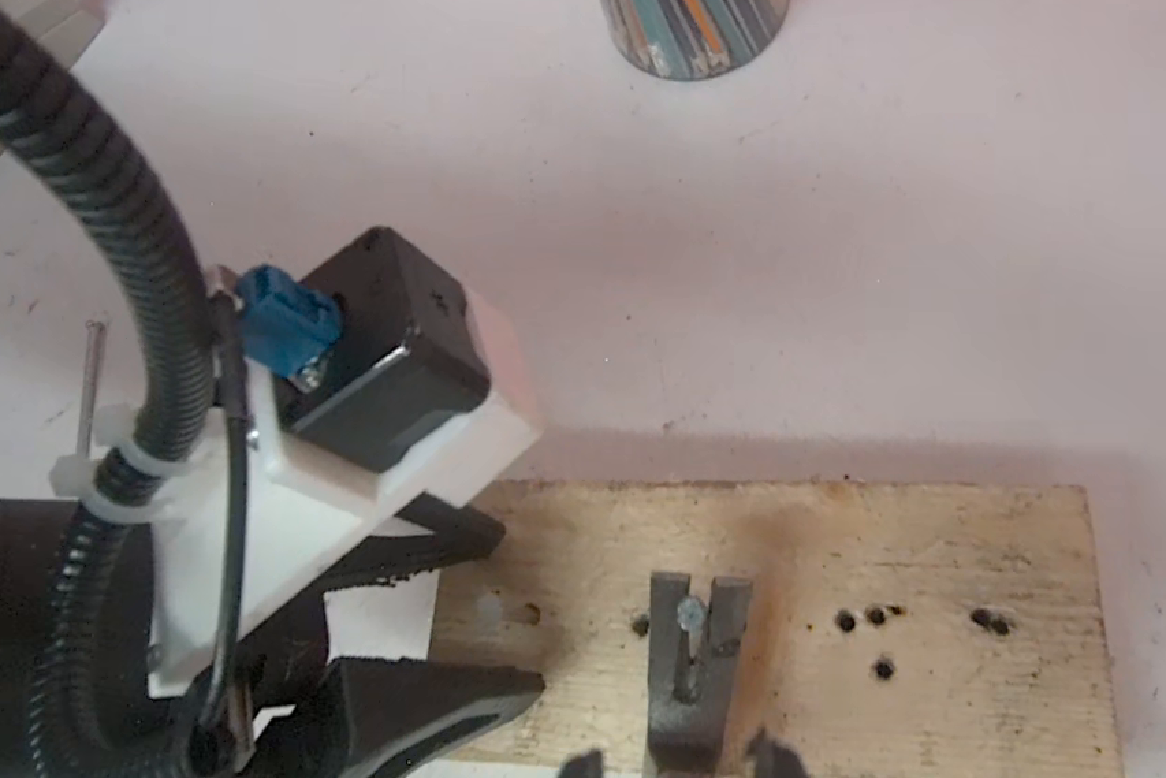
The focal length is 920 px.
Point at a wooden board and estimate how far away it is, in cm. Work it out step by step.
Position in the image: (957, 576)
Opposite edges: (434, 630), (1105, 644)
Size in pixels = √((1105 − 434)² + (644 − 630)²) = 671 px
Real size ≈ 19.9 cm
Distance = focal length × real size / size in pixels = 920 × 19.9 / 671 = 27.3 cm
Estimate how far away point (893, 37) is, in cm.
40.2
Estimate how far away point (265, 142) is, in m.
0.435
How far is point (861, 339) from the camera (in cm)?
34.5
